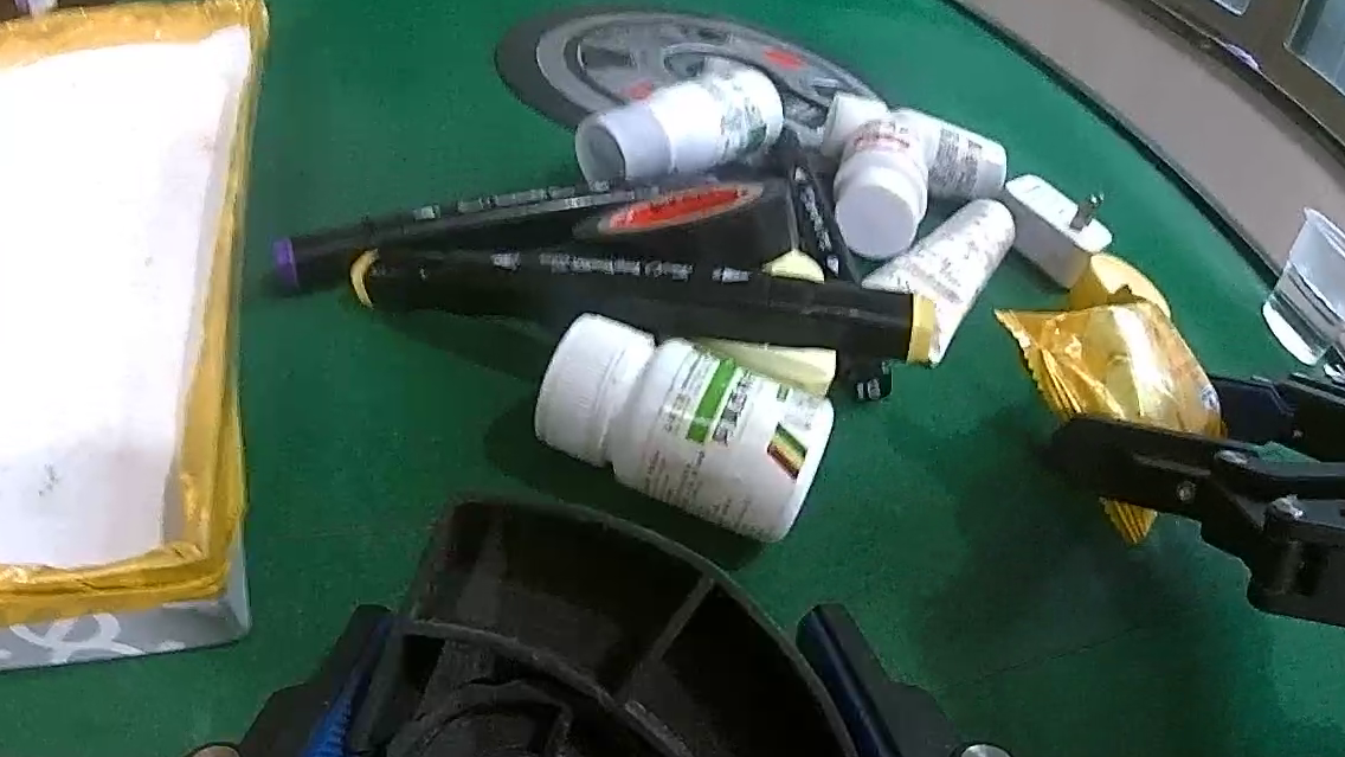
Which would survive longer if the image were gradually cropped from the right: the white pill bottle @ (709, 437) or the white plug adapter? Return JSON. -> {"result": "the white pill bottle"}
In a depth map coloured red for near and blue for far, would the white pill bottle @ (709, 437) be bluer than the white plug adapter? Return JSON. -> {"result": "no"}
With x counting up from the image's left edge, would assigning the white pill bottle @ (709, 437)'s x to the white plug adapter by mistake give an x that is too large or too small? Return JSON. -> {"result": "too small"}
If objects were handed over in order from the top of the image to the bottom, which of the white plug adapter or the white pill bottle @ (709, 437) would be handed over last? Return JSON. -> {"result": "the white pill bottle"}
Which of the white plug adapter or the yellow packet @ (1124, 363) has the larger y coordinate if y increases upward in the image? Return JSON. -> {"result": "the white plug adapter"}
